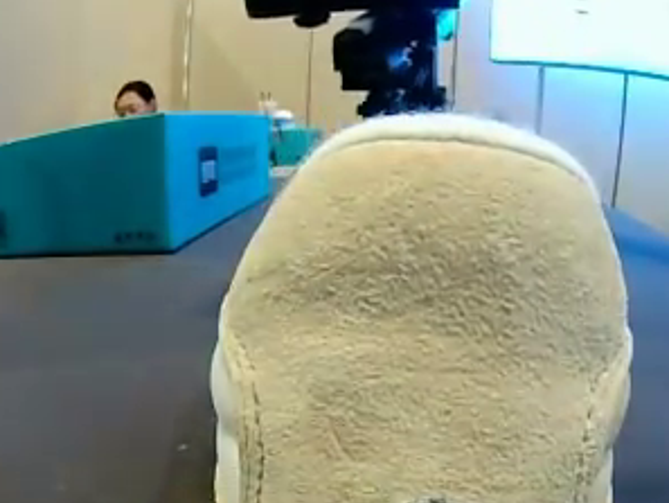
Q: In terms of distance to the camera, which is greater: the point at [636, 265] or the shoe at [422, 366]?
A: The point at [636, 265]
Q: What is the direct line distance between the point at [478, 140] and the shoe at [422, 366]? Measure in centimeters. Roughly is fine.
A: 4 cm
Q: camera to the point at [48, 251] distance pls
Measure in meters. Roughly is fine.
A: 0.49 m
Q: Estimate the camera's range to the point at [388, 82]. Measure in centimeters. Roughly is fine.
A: 21 cm
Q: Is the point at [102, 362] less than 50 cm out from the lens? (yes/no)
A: Yes
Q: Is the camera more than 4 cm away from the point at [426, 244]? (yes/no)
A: Yes
